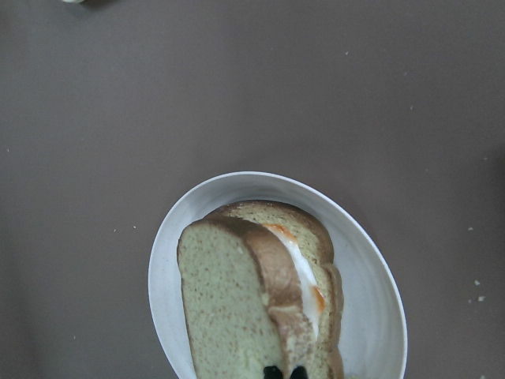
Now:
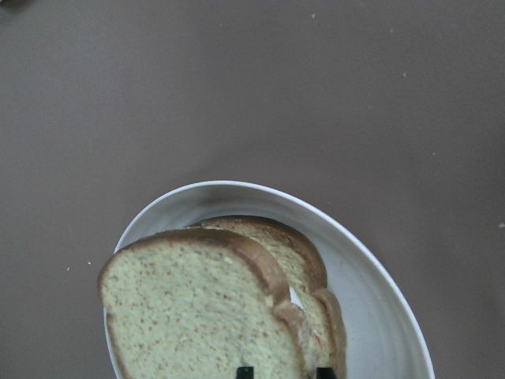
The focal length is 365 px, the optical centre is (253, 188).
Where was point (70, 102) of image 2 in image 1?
[134, 92]
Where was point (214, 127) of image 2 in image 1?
[255, 127]
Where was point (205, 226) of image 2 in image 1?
[242, 205]
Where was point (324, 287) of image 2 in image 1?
[331, 262]
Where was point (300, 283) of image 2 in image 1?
[313, 256]
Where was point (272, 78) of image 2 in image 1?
[308, 95]
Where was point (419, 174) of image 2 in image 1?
[414, 182]
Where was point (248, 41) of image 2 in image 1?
[292, 63]
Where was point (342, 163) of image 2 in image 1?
[355, 167]
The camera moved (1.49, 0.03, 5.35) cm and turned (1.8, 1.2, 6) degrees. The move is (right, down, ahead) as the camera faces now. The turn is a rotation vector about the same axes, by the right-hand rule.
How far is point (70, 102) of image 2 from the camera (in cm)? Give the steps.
Same point in image 1: (134, 92)
Lens distortion: small
Corrected for the turn = (134, 92) rotated by (-1.8, -1.2, -6) degrees = (118, 117)
Parallax in x = 118 - 70 = 48 px
Pixels from centre = 118 - 253 = -135 px
Depth = (focal length * move right - pixels from centre * move ahead) / parallax = (365 * 1.49 - (-135) * 5.35) / 48 = (543.85 - (-722.25)) / 48 = 1266.1 / 48 = 26.4 cm
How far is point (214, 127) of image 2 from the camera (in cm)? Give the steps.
Same point in image 1: (255, 127)
Lens distortion: small
Corrected for the turn = (255, 127) rotated by (-1.8, -1.2, -6) degrees = (242, 139)
Parallax in x = 242 - 214 = 28 px
Pixels from centre = 242 - 253 = -11 px
Depth = (focal length * move right - pixels from centre * move ahead) / parallax = (365 * 1.49 - (-11) * 5.35) / 28 = (543.85 - (-58.85)) / 28 = 602.7 / 28 = 21.5 cm
